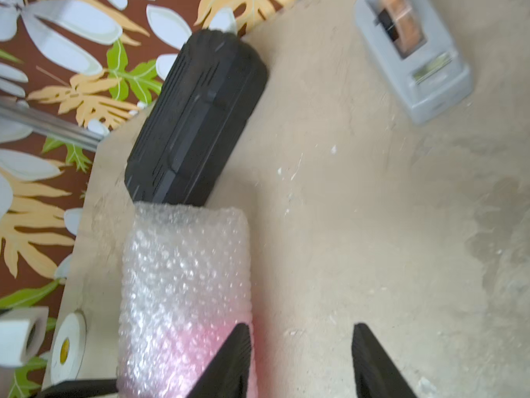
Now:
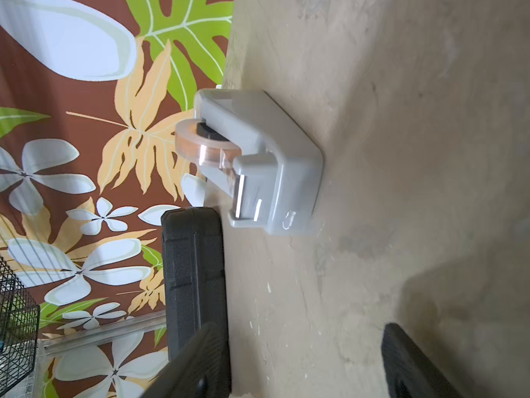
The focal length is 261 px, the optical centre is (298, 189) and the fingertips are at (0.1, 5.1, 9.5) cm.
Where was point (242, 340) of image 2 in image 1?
[242, 182]
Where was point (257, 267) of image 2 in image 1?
[322, 131]
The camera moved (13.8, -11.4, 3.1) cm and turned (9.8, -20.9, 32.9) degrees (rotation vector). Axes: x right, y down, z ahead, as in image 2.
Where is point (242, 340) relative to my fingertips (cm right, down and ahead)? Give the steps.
In image 1: (242, 182)
Lens distortion: small
Corrected for the turn = (242, 182) rotated by (-9.8, 20.9, -32.9) degrees = (351, 230)
Shift in y = 230 - 340 = -110 px
Pixels from centre = 230 - 189 = 41 px
Depth = (focal length × move down - pixels from centre × move ahead) / shift = (261 × (-11.4) - 41 × 3.1) / (-110) = (-2975.4 - 127.1) / (-110) = -3102.5 / (-110) = 28.2 cm
Right of the camera ≈ -6.1 cm
Down from the camera ≈ 15.2 cm
Offset = (right, down, depth) - fingertips = (-6.1, 15.2, 28.2) - (0.1, 5.1, 9.5) = (-6.2, 10.1, 18.7) cm
Would the fingertips close on that exact spot? no
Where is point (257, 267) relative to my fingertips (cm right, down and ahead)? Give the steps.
In image 1: (322, 131)
Lens distortion: small
Corrected for the turn = (322, 131) rotated by (-9.8, 20.9, -32.9) degrees = (392, 140)
Shift in x = 392 - 257 = 135 px
Pixels from centre = 392 - 298 = 94 px
Depth = (focal length × move right - pixels from centre × move ahead) / shift = (261 × 13.8 - 94 × 3.1) / 135 = (3601.8 - 291.4) / 135 = 3310.4 / 135 = 24.5 cm
Right of the camera ≈ -3.9 cm
Down from the camera ≈ 6.8 cm
Offset = (right, down, depth) - fingertips = (-3.9, 6.8, 24.5) - (0.1, 5.1, 9.5) = (-4.0, 1.7, 15.0) cm
Would the fingertips close on that exact spot? no
